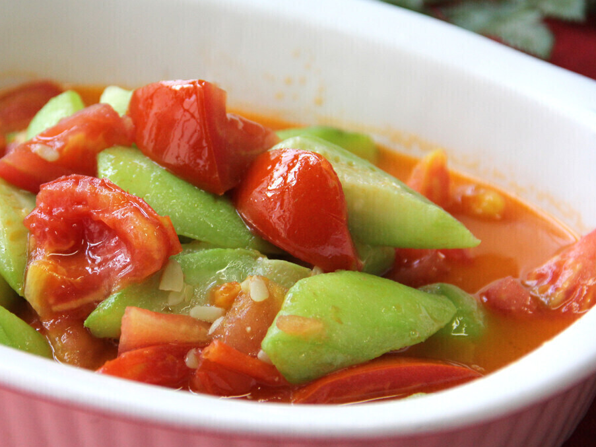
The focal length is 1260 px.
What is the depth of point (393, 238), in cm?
31.1
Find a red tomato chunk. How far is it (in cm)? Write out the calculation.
Position in the image: (90, 245)
Endpoints: (25, 283), (153, 212)
Apparent size = sqrt((153 - 25)**2 + (283 - 212)**2) = 146 px
Physical size ~ 3.5 cm
Depth = focal length * physical size / apparent size = 1260 * 3.5 / 146 = 30.2 cm
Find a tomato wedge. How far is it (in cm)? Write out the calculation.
Position in the image: (384, 380)
Endpoints: (294, 393), (479, 372)
Apparent size = sqrt((479 - 294)**2 + (393 - 372)**2) = 186 px
Physical size ~ 4.2 cm
Depth = focal length * physical size / apparent size = 1260 * 4.2 / 186 = 28.5 cm
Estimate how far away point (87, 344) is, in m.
0.300
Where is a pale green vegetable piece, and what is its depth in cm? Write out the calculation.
Position in the image: (385, 204)
Endpoints: (287, 138), (471, 246)
Apparent size = sqrt((471 - 287)**2 + (246 - 138)**2) = 213 px
Physical size ~ 5.2 cm
Depth = focal length * physical size / apparent size = 1260 * 5.2 / 213 = 30.8 cm
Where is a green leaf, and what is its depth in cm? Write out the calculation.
Position in the image: (505, 22)
Endpoints: (443, 9), (552, 37)
Apparent size = sqrt((552 - 443)**2 + (37 - 9)**2) = 113 px
Physical size ~ 3.8 cm
Depth = focal length * physical size / apparent size = 1260 * 3.8 / 113 = 42.4 cm
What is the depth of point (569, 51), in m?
0.429
